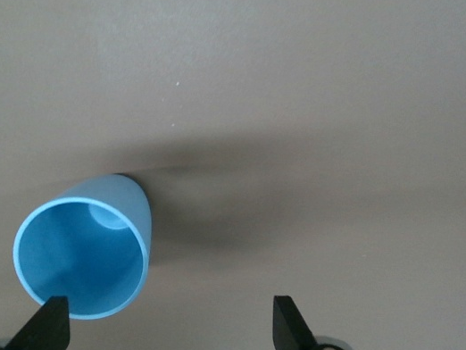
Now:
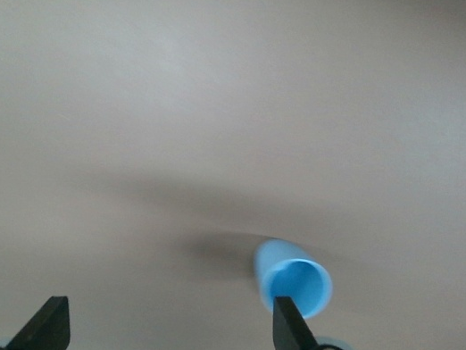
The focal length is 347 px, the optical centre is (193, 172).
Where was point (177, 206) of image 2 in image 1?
[395, 163]
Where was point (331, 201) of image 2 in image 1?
out of view
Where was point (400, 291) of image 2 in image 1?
out of view
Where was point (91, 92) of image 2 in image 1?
[215, 29]
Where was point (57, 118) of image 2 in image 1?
[174, 93]
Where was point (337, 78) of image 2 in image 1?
out of view
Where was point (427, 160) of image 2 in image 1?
out of view
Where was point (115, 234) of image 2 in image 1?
[312, 236]
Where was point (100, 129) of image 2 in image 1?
[247, 86]
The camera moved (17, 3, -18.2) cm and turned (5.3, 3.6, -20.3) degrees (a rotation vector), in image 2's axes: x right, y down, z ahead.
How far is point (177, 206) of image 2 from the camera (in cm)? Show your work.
Same point in image 1: (395, 163)
Lens distortion: small
Corrected for the turn = (395, 163) rotated by (-5.3, -3.6, 20.3) degrees = (355, 260)
Disparity in x = 355 - 177 = 178 px
Pixels from centre = 355 - 193 = 162 px
Depth = (focal length * move right - pixels from centre * move ahead) / disparity = (347 * 17 - 162 * (-18.2)) / 178 = (5899 - (-2948.4)) / 178 = 8847.4 / 178 = 49.7 cm
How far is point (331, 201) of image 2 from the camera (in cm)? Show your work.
Same point in image 1: out of view, so can't triangulate
Estimated depth: about 49.8 cm
